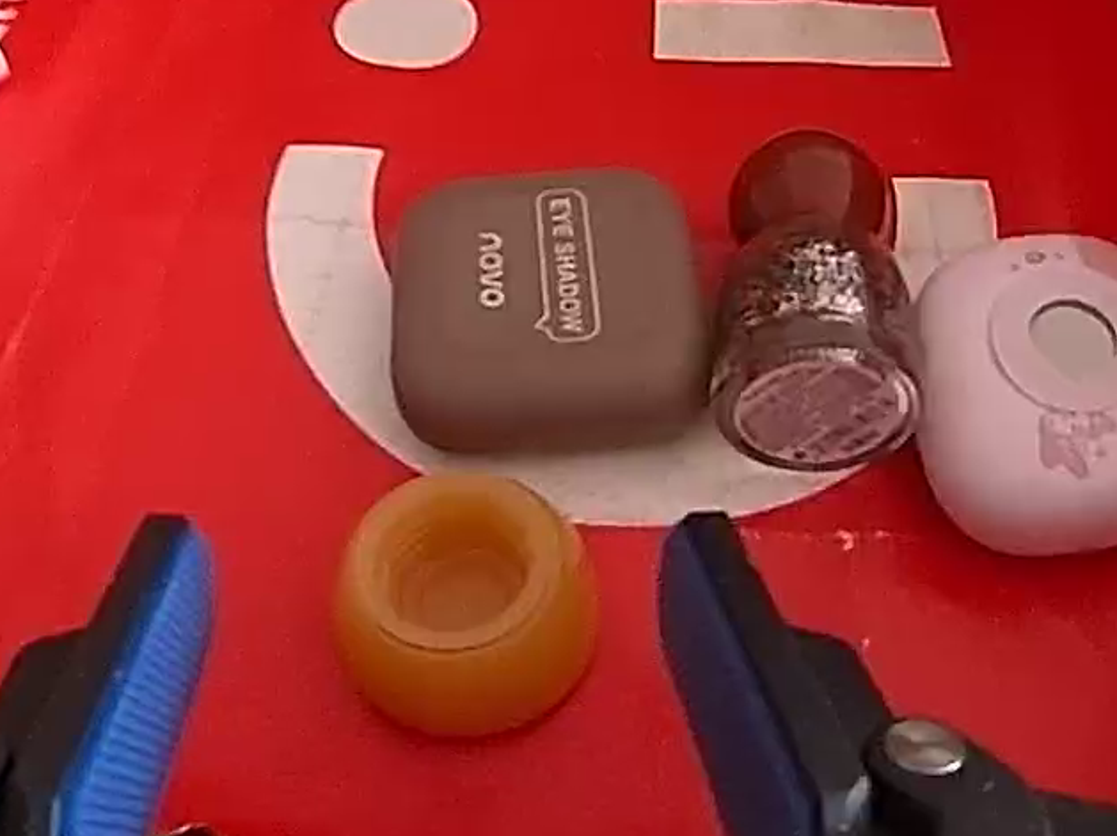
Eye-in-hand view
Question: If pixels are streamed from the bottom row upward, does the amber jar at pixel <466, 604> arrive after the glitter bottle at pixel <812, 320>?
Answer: no

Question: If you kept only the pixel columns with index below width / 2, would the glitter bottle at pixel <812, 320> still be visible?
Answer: no

